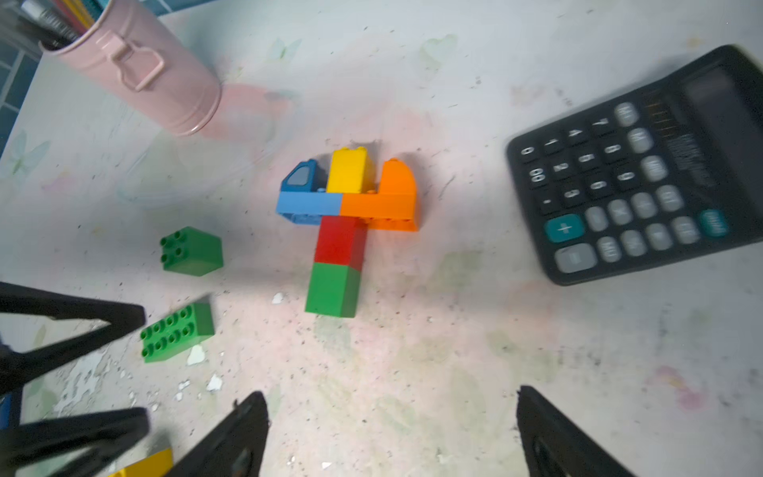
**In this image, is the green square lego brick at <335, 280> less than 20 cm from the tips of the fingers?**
yes

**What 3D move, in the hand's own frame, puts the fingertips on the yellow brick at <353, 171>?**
left 3.0 cm / up 3.7 cm / forward 17.9 cm

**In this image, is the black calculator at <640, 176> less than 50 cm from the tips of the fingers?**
yes

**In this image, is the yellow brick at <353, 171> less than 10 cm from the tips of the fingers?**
no

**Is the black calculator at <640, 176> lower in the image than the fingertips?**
no

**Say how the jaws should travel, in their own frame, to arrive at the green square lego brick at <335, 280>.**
left 4.2 cm / down 3.2 cm / forward 12.1 cm

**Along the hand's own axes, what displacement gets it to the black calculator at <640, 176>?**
right 17.8 cm / up 4.5 cm / forward 13.0 cm

